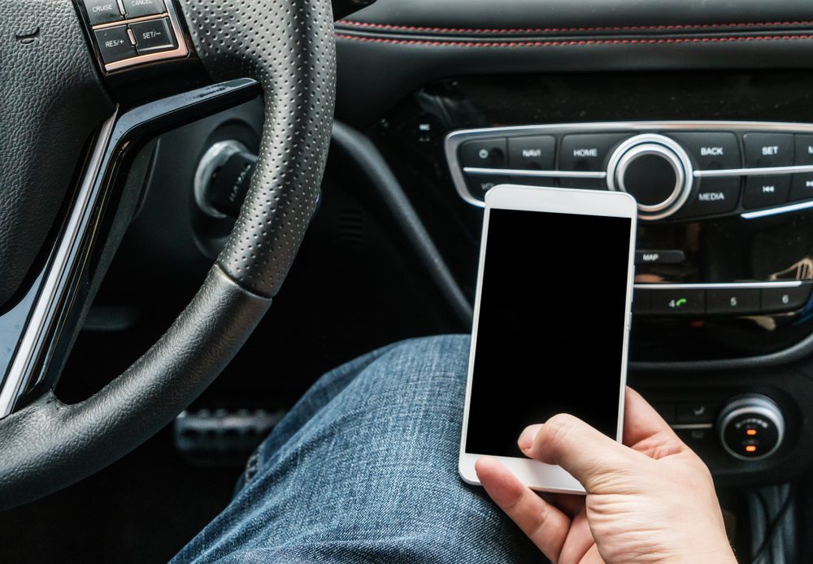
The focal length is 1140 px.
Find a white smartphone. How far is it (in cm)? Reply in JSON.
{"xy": [549, 323], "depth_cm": 54.1}
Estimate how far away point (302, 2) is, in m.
0.452
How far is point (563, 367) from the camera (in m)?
0.539
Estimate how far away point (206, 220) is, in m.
0.614
